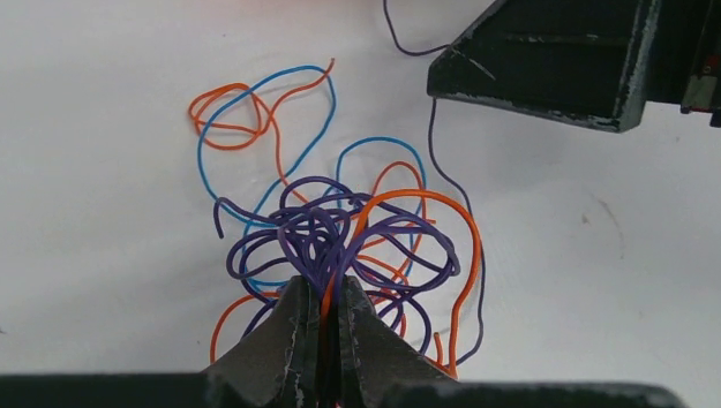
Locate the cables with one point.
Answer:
[337, 234]

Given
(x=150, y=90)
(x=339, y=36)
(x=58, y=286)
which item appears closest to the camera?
(x=58, y=286)

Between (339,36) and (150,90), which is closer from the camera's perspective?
(150,90)

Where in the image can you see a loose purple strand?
(430, 143)

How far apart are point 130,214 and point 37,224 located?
1.66 inches

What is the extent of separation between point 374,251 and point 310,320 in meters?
0.152

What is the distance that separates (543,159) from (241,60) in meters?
0.176

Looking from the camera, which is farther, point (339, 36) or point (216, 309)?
point (339, 36)

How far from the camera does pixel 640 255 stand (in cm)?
28.8

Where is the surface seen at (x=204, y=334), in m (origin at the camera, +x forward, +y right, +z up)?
(0.230, -0.074, -0.062)

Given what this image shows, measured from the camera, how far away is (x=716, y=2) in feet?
0.512

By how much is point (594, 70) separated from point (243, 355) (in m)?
0.135

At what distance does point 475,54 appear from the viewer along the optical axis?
184mm

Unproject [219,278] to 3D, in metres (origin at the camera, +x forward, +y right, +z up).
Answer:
(0.237, -0.068, -0.036)

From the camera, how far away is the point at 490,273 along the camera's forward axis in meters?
0.267

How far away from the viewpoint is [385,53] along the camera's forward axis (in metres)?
0.285

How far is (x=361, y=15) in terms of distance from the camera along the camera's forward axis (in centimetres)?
28.7

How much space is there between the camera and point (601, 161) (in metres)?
0.297

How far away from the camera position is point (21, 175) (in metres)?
0.229
